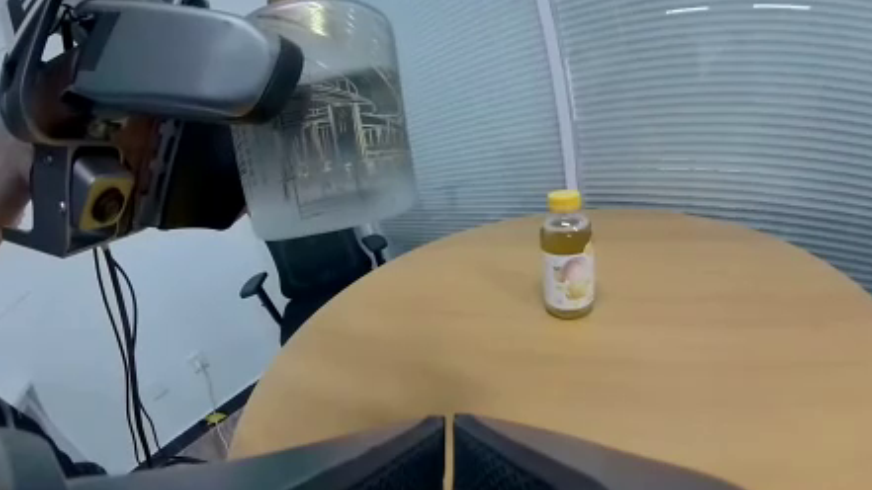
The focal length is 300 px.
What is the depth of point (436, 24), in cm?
81.4
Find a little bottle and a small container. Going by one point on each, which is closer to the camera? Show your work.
Little bottle: at (562, 259), depth ~ 35.7 cm
Small container: at (321, 133), depth ~ 7.9 cm
Compare the depths: 7.9 < 35.7
Closer: small container
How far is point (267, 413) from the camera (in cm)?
34.7
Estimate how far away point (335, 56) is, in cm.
7.6
